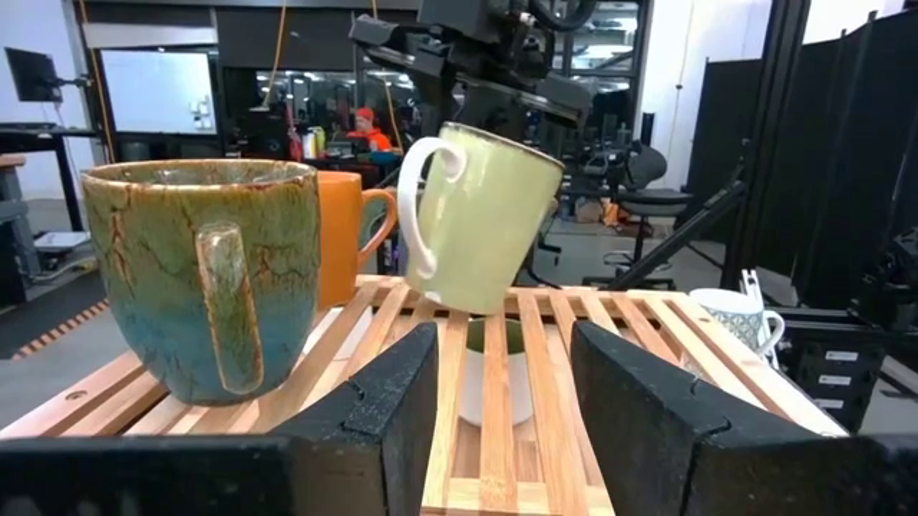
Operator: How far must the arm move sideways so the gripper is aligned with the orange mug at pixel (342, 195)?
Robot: left 100 mm
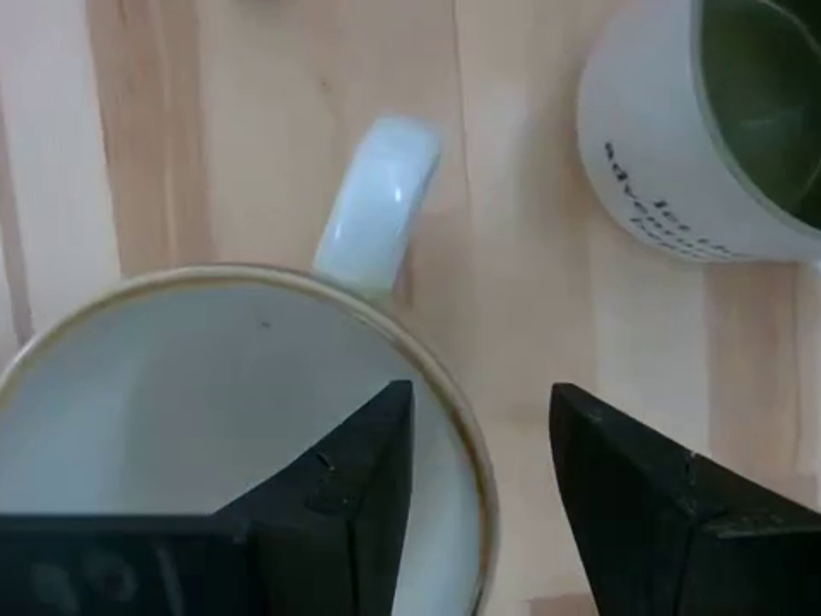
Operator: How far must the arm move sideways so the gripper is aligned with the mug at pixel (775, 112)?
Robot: right 117 mm
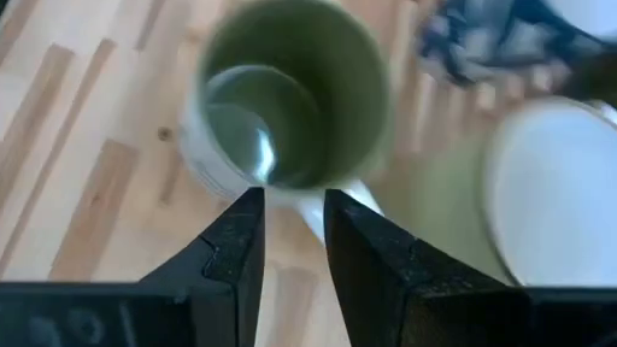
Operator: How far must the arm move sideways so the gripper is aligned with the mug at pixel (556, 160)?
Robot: right 120 mm
